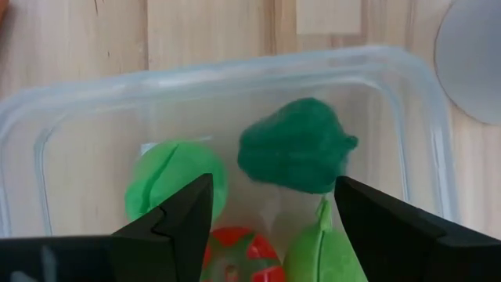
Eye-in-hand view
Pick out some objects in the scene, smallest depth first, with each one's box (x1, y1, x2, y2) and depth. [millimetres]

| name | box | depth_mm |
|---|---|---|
| red and green toy | [200, 227, 285, 282] | 112 |
| green toy ball | [125, 141, 228, 222] | 118 |
| green toy ball | [238, 98, 358, 193] | 119 |
| light green toy pear | [283, 198, 367, 282] | 121 |
| gray round plate | [435, 0, 501, 125] | 140 |
| clear plastic container | [0, 46, 459, 249] | 155 |

